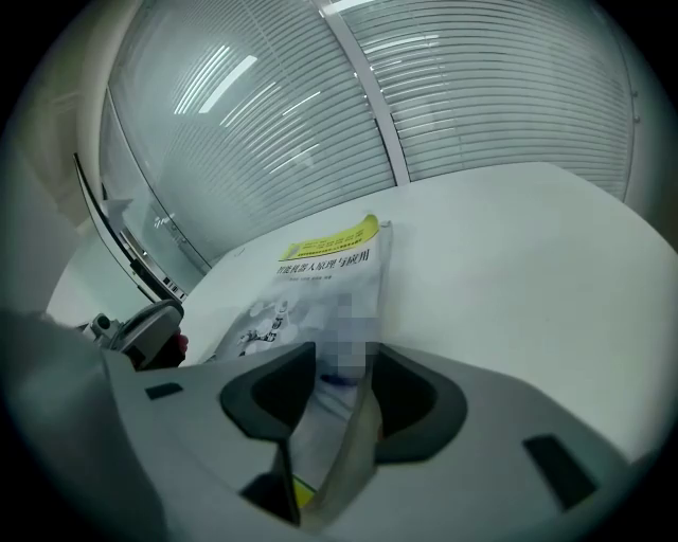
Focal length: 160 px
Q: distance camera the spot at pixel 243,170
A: about 40.8 cm
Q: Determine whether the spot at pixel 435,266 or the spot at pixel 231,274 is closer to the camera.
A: the spot at pixel 435,266
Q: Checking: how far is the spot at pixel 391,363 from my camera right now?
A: about 8.2 cm
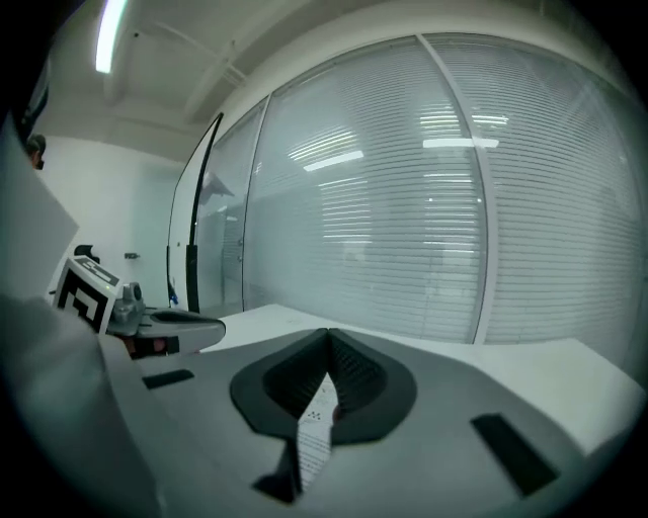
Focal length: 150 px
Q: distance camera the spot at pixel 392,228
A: about 42.9 cm
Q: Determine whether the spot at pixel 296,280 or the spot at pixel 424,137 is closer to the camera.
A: the spot at pixel 424,137
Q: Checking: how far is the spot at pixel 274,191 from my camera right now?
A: about 68.3 cm
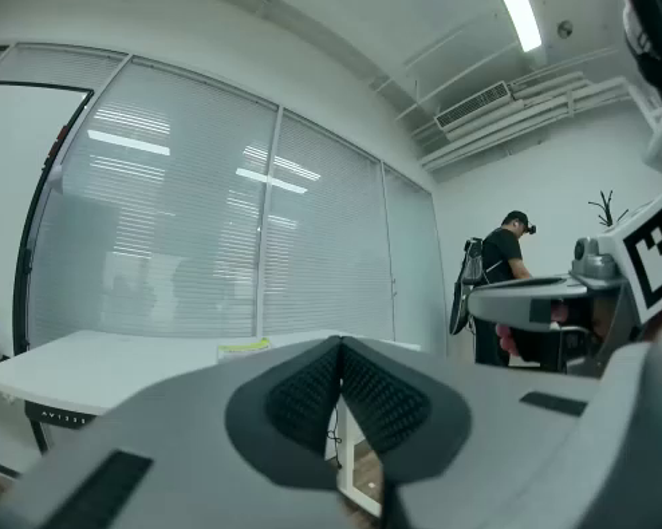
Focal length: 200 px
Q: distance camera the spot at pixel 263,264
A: about 96.5 cm
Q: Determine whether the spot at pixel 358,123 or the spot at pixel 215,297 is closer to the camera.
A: the spot at pixel 215,297
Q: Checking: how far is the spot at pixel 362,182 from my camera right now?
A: about 147.4 cm
